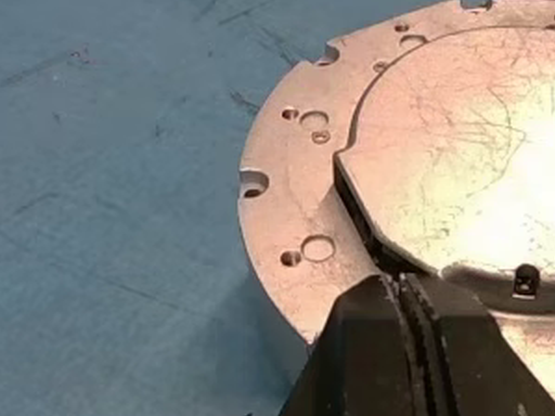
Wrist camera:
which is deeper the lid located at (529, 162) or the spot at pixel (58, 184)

the spot at pixel (58, 184)

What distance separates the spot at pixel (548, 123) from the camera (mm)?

119 mm

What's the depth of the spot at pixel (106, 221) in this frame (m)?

0.177 m

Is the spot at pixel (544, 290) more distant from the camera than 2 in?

yes

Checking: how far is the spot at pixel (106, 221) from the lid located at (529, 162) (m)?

0.102 m

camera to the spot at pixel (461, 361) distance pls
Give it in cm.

7.2 cm

